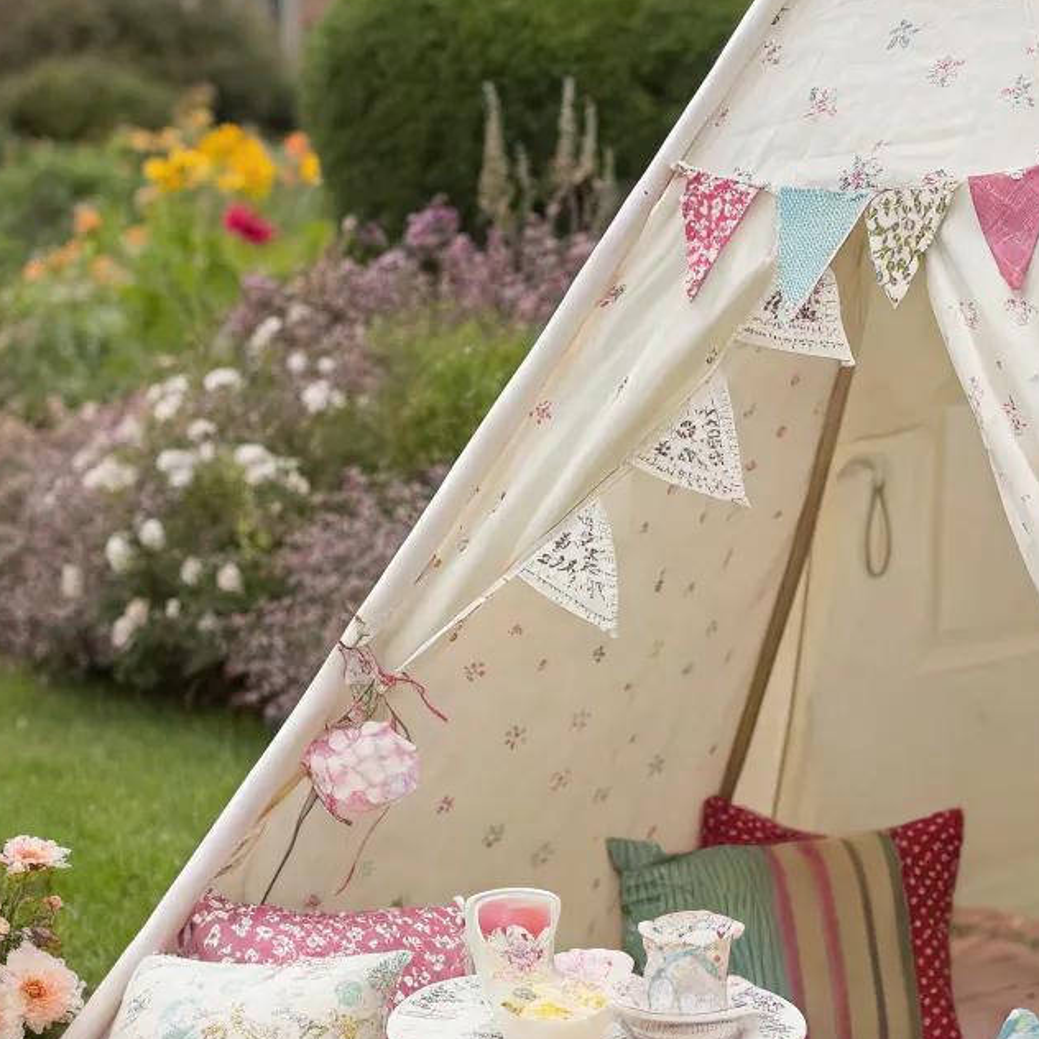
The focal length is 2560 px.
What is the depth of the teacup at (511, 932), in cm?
340.9
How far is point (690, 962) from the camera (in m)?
3.328
